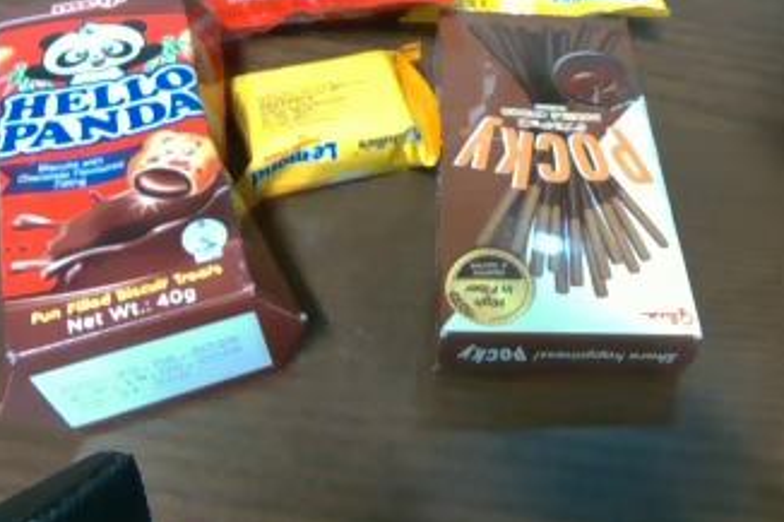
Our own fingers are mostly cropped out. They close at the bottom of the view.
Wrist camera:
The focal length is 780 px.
the yellow packet at (335, 114) L/R of the jaws = left
fingertip plane to the yellow packet at (335, 114) = 184 millimeters
